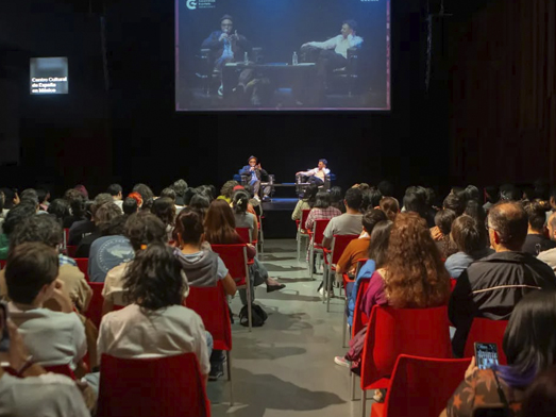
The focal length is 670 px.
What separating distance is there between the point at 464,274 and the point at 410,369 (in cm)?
92

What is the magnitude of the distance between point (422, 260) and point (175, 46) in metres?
10.6

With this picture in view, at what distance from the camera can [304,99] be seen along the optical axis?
12.9m

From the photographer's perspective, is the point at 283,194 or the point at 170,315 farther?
the point at 283,194

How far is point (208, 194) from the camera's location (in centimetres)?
837

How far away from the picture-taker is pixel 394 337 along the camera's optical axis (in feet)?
9.84

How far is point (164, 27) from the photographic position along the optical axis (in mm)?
13497

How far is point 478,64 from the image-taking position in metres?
13.2

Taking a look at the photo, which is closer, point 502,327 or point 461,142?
point 502,327

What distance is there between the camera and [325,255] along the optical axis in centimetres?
615

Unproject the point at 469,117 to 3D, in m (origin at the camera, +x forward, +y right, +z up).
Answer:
(13.57, 3.81, 1.81)

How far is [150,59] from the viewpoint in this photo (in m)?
13.6

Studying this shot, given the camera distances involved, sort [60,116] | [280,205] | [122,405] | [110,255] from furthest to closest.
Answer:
[60,116]
[280,205]
[110,255]
[122,405]

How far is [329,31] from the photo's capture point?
42.0 feet

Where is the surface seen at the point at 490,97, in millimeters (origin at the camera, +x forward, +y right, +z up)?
(12789, 3991, 2087)

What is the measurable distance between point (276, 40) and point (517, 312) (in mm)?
11547

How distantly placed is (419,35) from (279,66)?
303 cm

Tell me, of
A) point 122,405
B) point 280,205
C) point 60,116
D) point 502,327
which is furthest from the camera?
point 60,116

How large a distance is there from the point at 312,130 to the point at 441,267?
1109 centimetres

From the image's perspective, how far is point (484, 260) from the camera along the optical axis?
3.05m

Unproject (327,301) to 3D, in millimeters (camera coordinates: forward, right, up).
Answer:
(6089, 449, -838)

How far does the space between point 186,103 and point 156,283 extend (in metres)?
10.9
